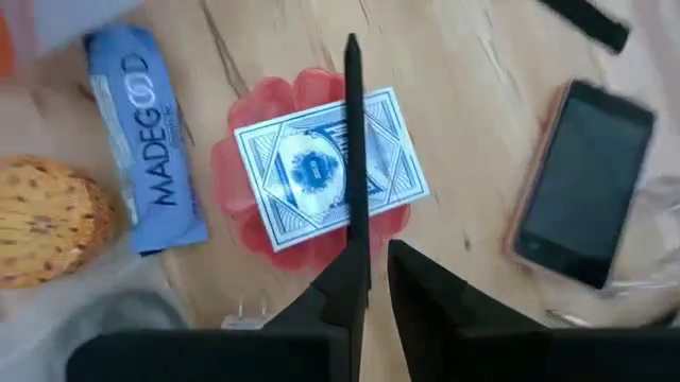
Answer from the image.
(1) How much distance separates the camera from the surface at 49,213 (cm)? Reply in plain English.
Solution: The depth is 15.6cm.
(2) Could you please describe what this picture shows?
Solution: A black gripper is above a wooden surface holding a blue and white card box on a red scalloped object, with a blue wrapped bar, a speckled round item that looks like a cookie, a phone and a few other things around it.
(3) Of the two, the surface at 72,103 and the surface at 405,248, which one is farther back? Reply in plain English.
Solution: The surface at 72,103.
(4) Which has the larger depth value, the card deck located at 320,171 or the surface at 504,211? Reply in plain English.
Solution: The surface at 504,211 sits farther back.
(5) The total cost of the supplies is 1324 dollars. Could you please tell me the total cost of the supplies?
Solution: 1324 dollars
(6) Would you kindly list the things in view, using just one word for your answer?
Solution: Assorted
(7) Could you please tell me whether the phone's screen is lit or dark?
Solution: Dark
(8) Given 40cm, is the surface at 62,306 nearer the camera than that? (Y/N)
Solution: Y.
